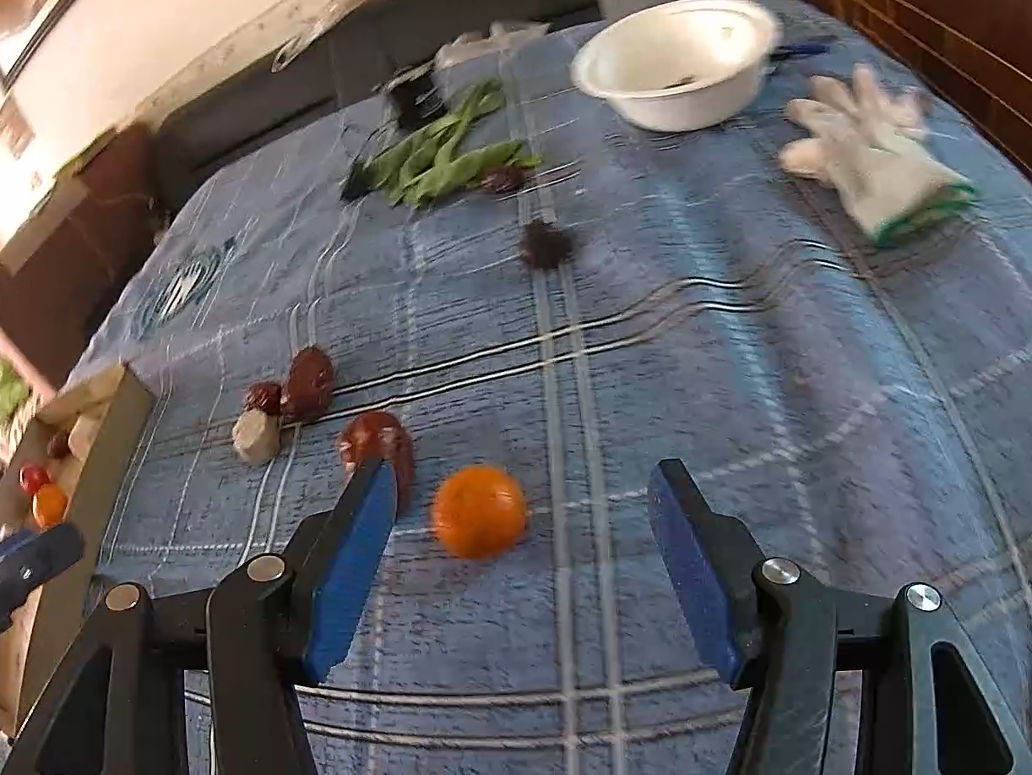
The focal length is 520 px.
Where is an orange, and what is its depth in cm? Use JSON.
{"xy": [481, 511], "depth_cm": 17.1}
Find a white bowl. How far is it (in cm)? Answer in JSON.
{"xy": [676, 66], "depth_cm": 36.2}
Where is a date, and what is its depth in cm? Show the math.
Pixel: (380, 442)
Edges: (345, 427), (414, 472)
Size in pixels = sqrt((414 - 345)^2 + (472 - 427)^2) = 82 px
Actual size: about 3.5 cm
Depth = focal length * actual size / size in pixels = 520 * 3.5 / 82 = 22.2 cm
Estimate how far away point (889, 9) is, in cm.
55.2
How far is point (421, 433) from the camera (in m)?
0.233
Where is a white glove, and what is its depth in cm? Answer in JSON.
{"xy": [870, 155], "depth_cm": 21.9}
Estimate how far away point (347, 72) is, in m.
1.227
